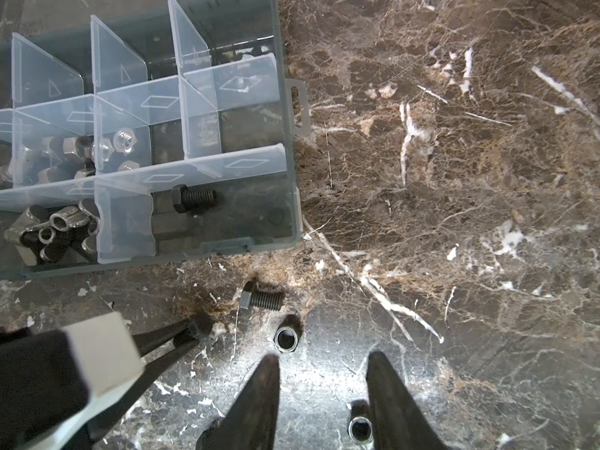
* **the smoky-grey organiser box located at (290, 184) vertical displacement from TCP boresight, wrist camera (cm; use signs: + is down):** -2.9
* **the smoky-grey organiser box horizontal side vs hand:** left
* **the stored black bolt located at (194, 198) or the loose black bolt located at (262, 300) nearest fingertips:** loose black bolt
* **jaw tip to the black nut distance (cm):** 13.3
* **left/right shift for the divider (cm; count right as positive):** -16.7
* **fingertip plane to the divider (cm):** 12.8
